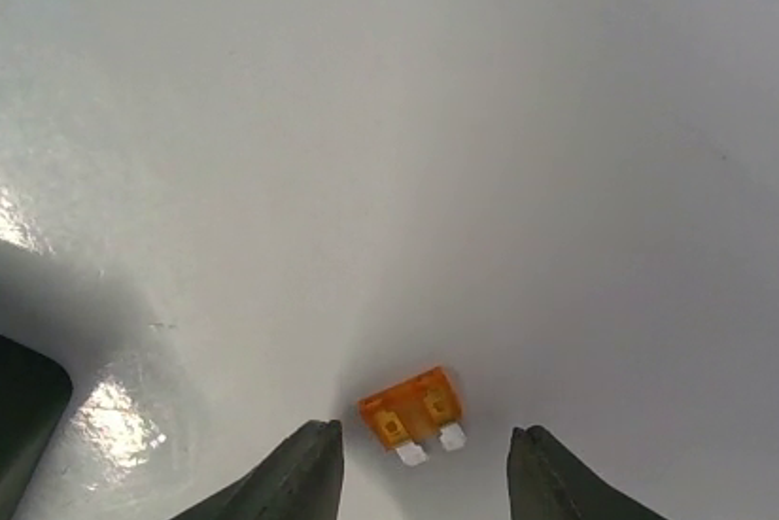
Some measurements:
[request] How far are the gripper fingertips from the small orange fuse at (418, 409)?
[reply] 0.7 centimetres
